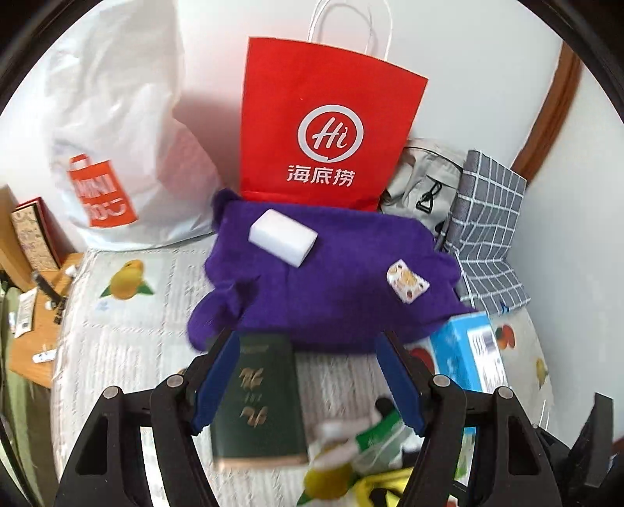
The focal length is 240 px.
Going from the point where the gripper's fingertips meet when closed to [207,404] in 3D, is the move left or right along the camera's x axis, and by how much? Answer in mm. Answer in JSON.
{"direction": "left", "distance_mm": 35}

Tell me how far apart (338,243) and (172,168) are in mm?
260

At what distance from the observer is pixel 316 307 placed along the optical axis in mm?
298

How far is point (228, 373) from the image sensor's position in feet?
0.307

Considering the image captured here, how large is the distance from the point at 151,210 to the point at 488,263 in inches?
24.68

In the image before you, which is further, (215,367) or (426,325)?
(426,325)

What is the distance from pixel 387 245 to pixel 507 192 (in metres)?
0.309

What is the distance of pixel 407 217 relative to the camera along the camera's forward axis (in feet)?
1.339

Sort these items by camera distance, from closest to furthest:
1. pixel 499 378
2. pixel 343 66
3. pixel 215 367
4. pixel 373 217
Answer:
pixel 215 367, pixel 343 66, pixel 499 378, pixel 373 217

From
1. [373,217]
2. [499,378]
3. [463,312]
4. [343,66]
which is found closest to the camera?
[343,66]

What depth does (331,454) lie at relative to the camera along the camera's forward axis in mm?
183

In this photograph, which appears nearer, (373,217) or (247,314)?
(247,314)

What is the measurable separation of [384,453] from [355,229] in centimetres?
32.4

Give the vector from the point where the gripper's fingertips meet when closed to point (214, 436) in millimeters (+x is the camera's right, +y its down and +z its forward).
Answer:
(-74, 97, 16)

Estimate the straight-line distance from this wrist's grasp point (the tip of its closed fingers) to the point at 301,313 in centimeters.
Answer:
15.8

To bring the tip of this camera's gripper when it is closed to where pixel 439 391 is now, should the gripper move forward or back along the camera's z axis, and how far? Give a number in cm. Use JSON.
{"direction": "back", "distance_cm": 6.5}

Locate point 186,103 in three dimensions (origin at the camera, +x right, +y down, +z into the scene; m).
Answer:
(-0.198, -0.274, 0.283)

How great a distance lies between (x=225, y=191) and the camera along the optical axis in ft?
1.050

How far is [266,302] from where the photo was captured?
0.285 meters

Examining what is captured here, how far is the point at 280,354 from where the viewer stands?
0.199 m

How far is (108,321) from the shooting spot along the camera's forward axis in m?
0.224

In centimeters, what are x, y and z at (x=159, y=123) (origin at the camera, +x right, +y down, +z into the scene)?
(-13.7, -13.7, 15.8)

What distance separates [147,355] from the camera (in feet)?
0.720

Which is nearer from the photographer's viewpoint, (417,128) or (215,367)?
(215,367)

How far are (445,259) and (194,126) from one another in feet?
1.565

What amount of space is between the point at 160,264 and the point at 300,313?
0.205 metres

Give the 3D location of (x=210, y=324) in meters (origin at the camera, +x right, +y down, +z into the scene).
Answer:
(-0.097, 0.053, 0.221)
